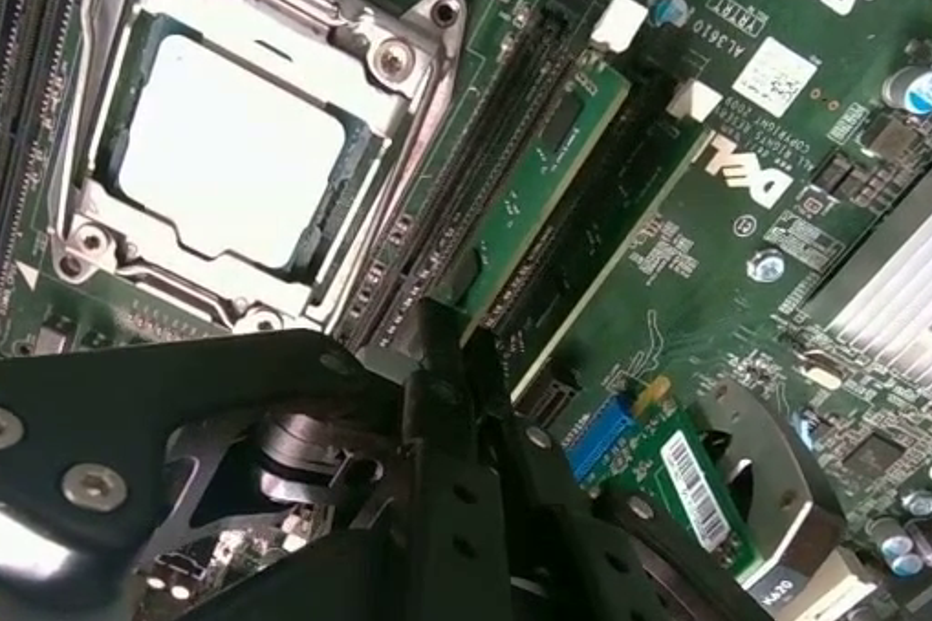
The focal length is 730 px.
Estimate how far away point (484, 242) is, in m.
0.17
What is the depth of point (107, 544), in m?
0.07
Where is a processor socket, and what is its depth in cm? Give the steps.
Pixel: (260, 125)
Opposite edges: (90, 106), (412, 175)
Size in pixels = √((412 - 90)² + (175 - 106)²) = 329 px
Actual size ≈ 7.3 cm
Distance from the camera = focal length × actual size / size in pixels = 730 × 7.3 / 329 = 16.2 cm
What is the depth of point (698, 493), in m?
0.14
